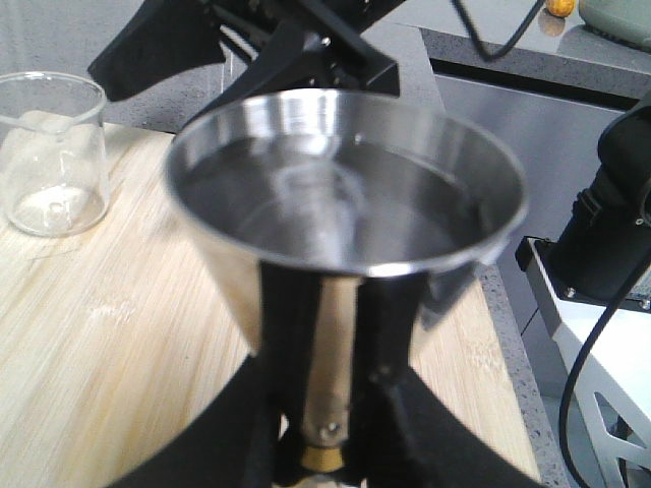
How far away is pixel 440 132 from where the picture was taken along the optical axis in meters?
0.091

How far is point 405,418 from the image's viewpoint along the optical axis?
0.070m

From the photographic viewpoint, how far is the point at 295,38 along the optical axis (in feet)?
0.672

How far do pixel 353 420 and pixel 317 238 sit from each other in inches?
1.26

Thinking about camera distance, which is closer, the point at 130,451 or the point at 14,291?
the point at 130,451

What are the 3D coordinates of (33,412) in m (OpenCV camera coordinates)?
(-0.097, 0.063, 0.168)

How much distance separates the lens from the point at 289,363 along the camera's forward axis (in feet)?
0.221

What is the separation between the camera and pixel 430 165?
0.093m

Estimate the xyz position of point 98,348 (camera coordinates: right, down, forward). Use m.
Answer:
(-0.087, 0.047, 0.192)

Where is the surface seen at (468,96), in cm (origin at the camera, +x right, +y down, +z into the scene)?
(22.6, -20.2, 80.0)

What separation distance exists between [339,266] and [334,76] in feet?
0.601

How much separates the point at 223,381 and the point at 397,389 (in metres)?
0.128

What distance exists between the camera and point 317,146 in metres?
0.094

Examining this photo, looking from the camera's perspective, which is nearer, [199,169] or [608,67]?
[199,169]

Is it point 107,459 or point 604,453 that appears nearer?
point 107,459

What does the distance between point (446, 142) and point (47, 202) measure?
8.33 inches

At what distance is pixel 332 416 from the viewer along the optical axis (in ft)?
0.245

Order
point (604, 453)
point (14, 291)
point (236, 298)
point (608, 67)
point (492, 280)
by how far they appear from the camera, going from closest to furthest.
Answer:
point (236, 298) < point (14, 291) < point (492, 280) < point (604, 453) < point (608, 67)

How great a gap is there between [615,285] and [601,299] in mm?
20

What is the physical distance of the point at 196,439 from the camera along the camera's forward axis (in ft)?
0.208

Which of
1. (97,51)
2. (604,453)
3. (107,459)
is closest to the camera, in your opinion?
(107,459)

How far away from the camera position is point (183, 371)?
191 mm

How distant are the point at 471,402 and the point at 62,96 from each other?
22.5cm
